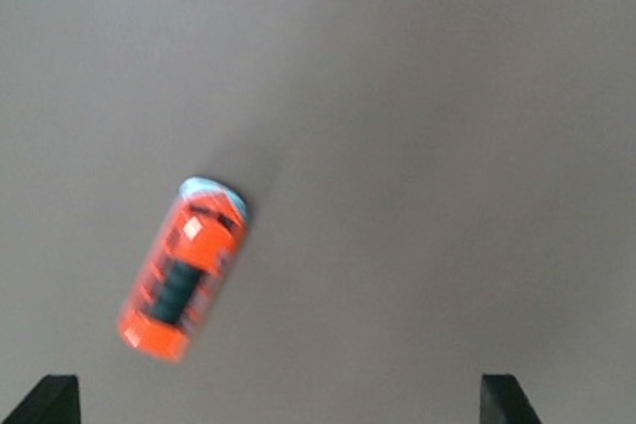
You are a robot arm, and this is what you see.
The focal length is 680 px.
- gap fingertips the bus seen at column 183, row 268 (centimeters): 32
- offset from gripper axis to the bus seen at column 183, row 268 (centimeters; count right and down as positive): [-9, 6]
